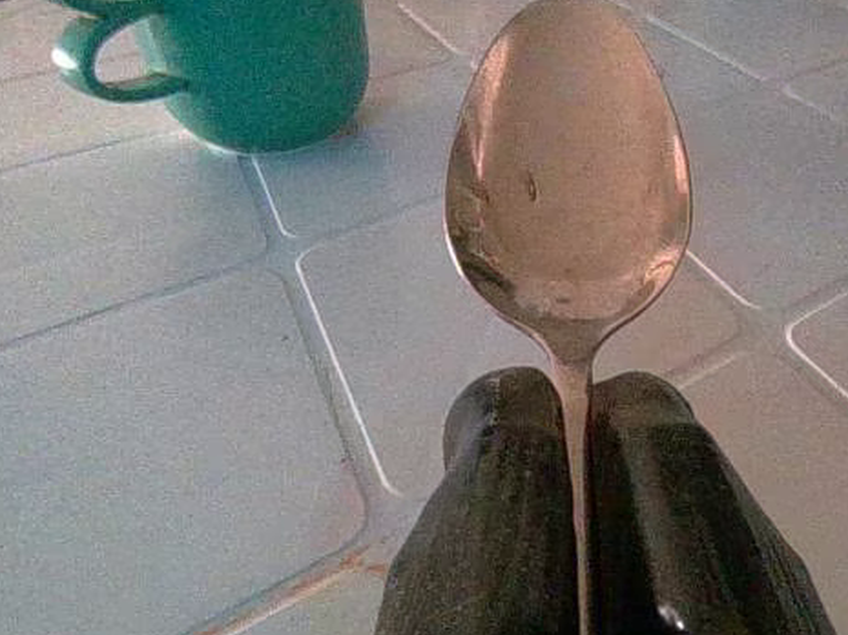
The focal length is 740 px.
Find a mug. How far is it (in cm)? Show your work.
Location: (230, 26)
Edges: (55, 42), (365, 42)
Size in the image = 365 - 55 = 310 px
True size: about 9.3 cm
Distance = focal length * true size / size in the image = 740 * 9.3 / 310 = 22.2 cm
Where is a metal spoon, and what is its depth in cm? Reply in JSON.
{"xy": [566, 177], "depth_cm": 12.2}
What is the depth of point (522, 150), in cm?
12.3
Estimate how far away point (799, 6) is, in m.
0.35
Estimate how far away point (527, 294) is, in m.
0.12
